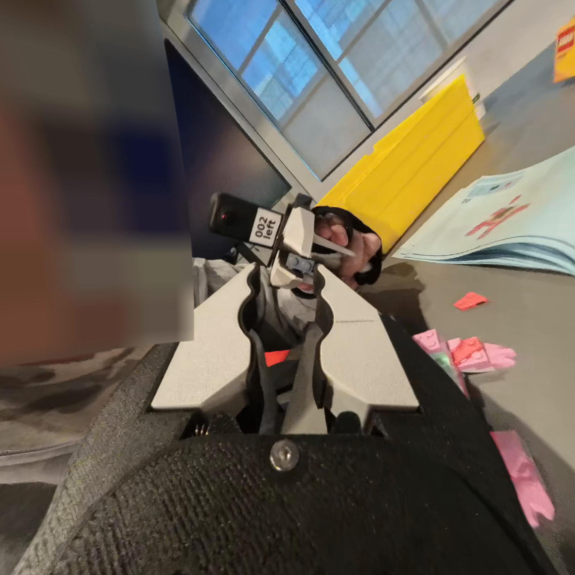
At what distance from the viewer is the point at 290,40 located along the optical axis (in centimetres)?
229.1

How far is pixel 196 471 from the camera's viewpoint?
48 millimetres

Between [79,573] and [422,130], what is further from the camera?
[422,130]

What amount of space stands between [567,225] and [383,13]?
10.045ft

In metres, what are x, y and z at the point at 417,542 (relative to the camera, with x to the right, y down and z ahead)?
(0.021, 0.042, 0.039)

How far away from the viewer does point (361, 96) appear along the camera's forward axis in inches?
93.11

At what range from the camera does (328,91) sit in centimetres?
241.4

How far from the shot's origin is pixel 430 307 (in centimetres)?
21.1

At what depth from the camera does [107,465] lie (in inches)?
2.05

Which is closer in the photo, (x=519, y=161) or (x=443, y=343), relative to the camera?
(x=443, y=343)

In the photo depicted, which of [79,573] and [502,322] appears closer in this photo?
[79,573]

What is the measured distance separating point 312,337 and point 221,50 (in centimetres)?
332.4

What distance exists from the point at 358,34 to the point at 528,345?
310.3 centimetres

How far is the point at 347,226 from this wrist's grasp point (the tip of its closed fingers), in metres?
0.094

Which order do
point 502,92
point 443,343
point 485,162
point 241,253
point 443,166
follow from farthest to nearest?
point 241,253
point 502,92
point 443,166
point 485,162
point 443,343

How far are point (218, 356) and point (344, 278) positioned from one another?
192mm

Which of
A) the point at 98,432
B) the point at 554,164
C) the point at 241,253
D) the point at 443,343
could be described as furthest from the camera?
the point at 241,253

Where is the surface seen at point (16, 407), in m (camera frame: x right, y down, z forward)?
(-0.205, 0.091, 0.182)

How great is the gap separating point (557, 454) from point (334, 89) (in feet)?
10.117

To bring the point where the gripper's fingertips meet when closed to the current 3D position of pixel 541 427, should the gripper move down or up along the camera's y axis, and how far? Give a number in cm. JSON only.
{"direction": "down", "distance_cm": 7.7}

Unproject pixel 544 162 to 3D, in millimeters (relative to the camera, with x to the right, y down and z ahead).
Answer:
(246, -119, 230)

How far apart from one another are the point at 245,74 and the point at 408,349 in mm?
3329

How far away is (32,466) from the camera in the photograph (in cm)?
15.8

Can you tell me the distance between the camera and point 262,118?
103.97 inches

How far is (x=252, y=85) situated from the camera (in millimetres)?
2536

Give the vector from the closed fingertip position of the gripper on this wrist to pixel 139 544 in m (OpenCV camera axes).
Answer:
(-0.024, 0.055, -0.114)

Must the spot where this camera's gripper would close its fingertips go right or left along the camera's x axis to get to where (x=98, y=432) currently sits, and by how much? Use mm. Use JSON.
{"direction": "left", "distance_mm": 45}
